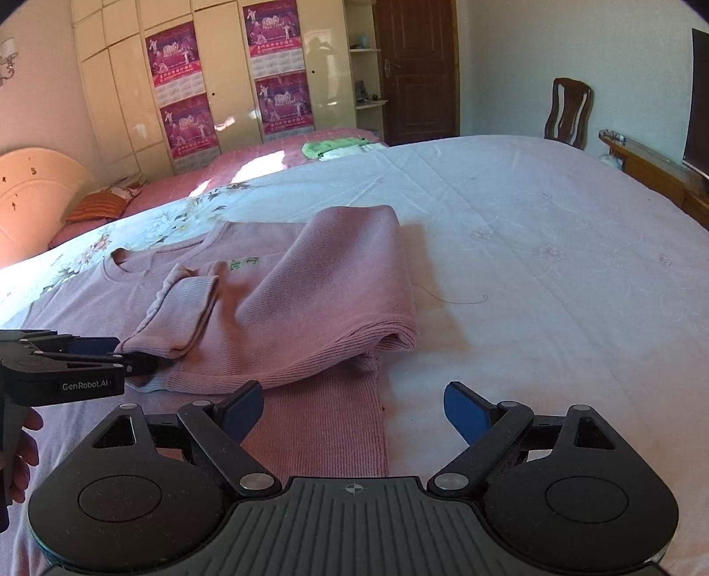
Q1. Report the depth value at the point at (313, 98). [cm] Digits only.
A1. 214.7

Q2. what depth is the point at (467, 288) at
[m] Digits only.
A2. 0.256

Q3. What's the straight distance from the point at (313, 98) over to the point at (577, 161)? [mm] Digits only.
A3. 2270

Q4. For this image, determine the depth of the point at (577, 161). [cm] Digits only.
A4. 45.7

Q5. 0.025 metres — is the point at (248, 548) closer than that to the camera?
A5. Nope.

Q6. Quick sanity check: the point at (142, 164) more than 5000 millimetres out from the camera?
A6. Nope.

